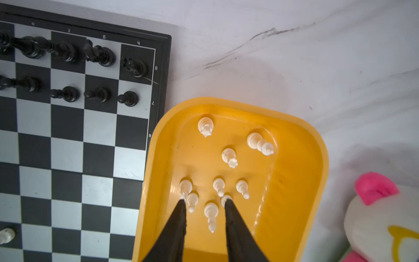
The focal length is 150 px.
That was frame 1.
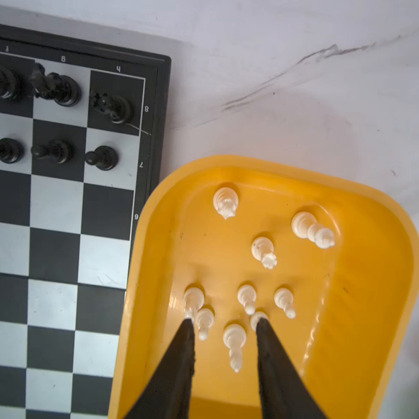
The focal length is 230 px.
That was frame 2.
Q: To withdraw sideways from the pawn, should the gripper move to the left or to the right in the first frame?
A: right
